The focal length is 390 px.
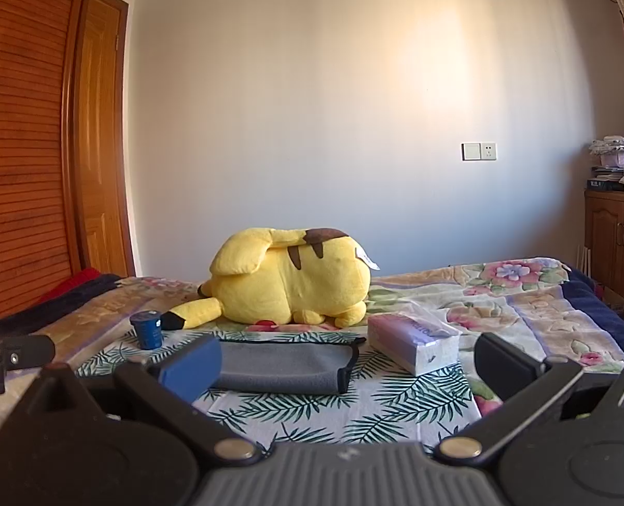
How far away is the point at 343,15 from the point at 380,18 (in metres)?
0.192

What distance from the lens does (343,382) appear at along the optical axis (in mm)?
510

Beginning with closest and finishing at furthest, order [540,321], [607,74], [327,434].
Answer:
[327,434]
[540,321]
[607,74]

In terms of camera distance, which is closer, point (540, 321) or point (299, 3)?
point (540, 321)

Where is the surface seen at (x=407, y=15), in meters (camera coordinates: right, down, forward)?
(0.446, -1.183, 1.597)

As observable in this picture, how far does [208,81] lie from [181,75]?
188 mm

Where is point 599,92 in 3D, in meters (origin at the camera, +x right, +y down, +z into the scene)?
(1.460, -0.837, 1.434)

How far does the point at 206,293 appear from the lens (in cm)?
106.6

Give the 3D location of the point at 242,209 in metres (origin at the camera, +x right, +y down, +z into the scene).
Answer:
(-0.360, -0.223, 1.952)

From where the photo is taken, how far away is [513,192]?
5.424 feet

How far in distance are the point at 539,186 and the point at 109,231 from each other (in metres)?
2.241

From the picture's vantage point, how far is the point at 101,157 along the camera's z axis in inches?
71.28

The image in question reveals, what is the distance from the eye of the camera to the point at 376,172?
5.849ft

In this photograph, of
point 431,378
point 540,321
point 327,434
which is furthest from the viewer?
point 540,321

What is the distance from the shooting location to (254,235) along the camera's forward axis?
0.893m

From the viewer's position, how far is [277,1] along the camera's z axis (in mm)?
1703

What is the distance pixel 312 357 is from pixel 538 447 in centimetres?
59.1

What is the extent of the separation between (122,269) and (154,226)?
1.008ft

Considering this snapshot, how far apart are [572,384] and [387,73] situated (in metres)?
1.866

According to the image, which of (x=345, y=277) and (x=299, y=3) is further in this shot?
(x=299, y=3)

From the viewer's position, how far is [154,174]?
201.3cm

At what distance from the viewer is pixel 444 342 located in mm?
552

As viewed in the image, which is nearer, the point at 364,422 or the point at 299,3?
the point at 364,422
